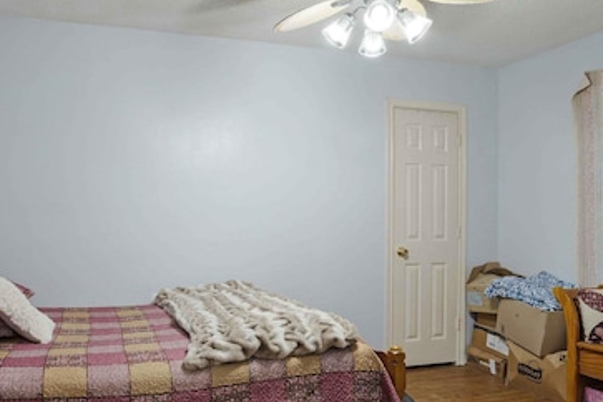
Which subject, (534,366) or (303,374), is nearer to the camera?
(303,374)

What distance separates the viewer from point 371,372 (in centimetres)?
224

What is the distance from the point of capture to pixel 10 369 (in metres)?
1.74

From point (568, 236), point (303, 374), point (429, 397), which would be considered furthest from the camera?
point (568, 236)

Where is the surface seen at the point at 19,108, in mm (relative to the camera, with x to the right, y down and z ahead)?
(-1931, -634, 3217)

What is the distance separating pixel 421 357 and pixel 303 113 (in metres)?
2.32

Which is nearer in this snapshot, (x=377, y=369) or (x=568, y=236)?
(x=377, y=369)

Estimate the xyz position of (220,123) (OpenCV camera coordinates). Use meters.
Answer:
(-0.64, -0.59, 3.84)

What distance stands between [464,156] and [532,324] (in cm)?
157

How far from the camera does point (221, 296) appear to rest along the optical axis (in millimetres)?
3005

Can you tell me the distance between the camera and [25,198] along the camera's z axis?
3.21 meters

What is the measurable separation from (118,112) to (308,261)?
1.88 m

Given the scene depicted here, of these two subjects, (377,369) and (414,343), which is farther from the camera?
(414,343)

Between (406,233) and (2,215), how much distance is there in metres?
3.20

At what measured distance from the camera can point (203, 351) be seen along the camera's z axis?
1.98 m

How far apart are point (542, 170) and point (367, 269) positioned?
5.42ft

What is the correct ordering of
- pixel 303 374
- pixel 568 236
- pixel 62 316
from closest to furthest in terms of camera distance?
pixel 303 374
pixel 62 316
pixel 568 236

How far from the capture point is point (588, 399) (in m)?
3.63

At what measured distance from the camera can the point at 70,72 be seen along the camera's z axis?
337 centimetres

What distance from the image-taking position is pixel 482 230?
4.84 meters

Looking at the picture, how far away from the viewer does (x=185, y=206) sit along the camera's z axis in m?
3.69

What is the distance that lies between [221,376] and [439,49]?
3320 millimetres

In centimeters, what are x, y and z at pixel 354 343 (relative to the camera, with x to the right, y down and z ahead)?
(23, 65, 229)
